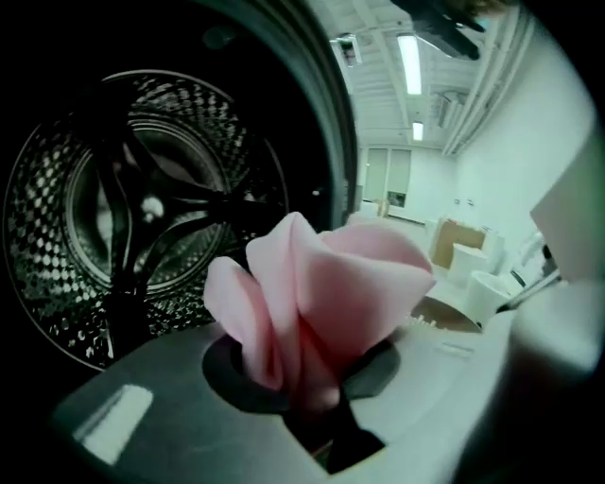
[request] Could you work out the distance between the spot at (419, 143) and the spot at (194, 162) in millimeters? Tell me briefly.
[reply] Straight line: 5687 millimeters.
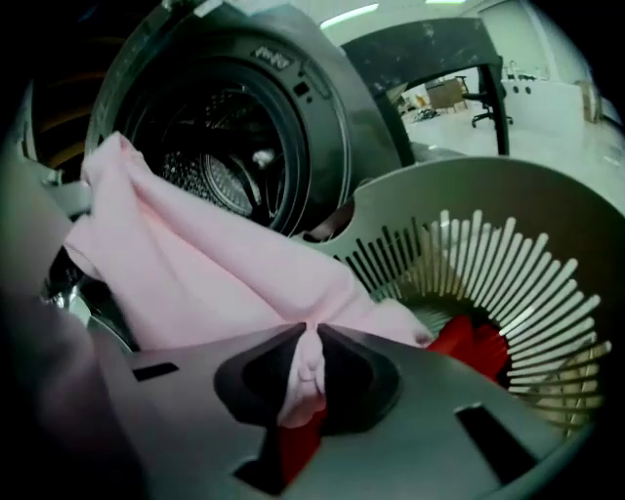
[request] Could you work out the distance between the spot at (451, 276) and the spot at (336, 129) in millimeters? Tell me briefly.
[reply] Straight line: 295 millimeters.
